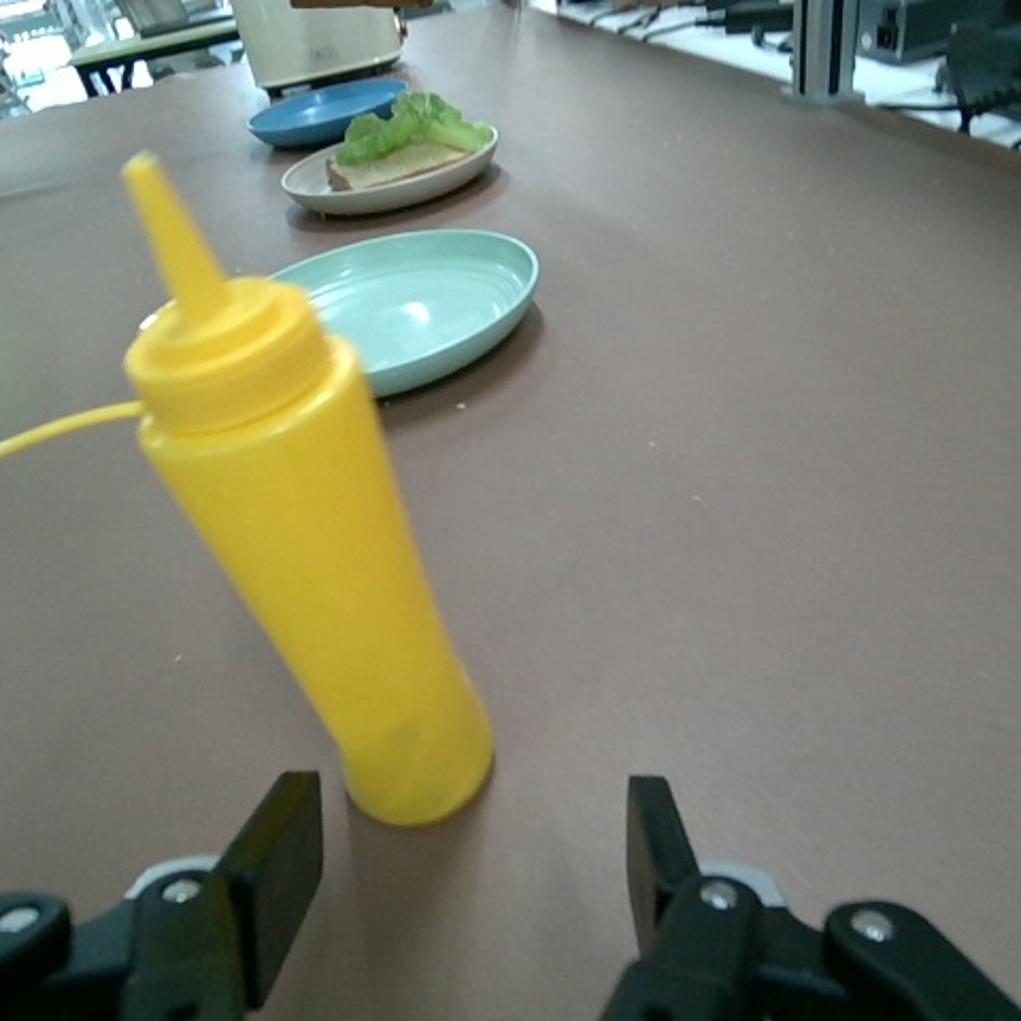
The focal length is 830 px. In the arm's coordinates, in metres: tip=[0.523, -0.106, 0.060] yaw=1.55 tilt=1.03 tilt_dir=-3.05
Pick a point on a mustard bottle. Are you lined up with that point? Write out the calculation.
Mustard bottle: pixel (260, 426)
Where the gripper would land, going straight down: (535, 953)
Offset right in the picture ≈ -0.027 m
Offset up in the picture ≈ 0.038 m
Picture right, in the arm's axes = (cos(yaw), sin(yaw)) = (cos(1.55), sin(1.55)) = (0.021, 1.000)
Picture up, in the arm's axes = (-sin(yaw), cos(yaw)) = (-1.000, 0.021)
Move = offset right * picture right + offset up * picture up = -0.027 * (0.021, 1.000) + 0.038 * (-1.000, 0.021) = (-0.039, -0.026) m
Target = tip + move = (0.523, -0.106) + (-0.039, -0.026) = (0.484, -0.132) m
Distance to move = sqrt((-0.039)^2 + (-0.026)^2) = 0.047 m
Lined up (within 0.02 m)? 0.047 >= 0.02, so no
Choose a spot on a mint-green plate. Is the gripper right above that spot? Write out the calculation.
Mint-green plate: pixel (426, 298)
Where the gripper would land, going straight down: (535, 953)
Offset right in the picture ≈ -0.060 m
Offset up in the picture ≈ 0.396 m
Picture right, in the arm's axes = (cos(yaw), sin(yaw)) = (cos(1.55), sin(1.55)) = (0.021, 1.000)
Picture up, in the arm's axes = (-sin(yaw), cos(yaw)) = (-1.000, 0.021)
Move = offset right * picture right + offset up * picture up = -0.060 * (0.021, 1.000) + 0.396 * (-1.000, 0.021) = (-0.397, -0.052) m
Target = tip + move = (0.523, -0.106) + (-0.397, -0.052) = (0.126, -0.158) m
Distance to move = sqrt((-0.397)^2 + (-0.052)^2) = 0.400 m
Lined up (within 0.02 m)? 0.400 >= 0.02, so no
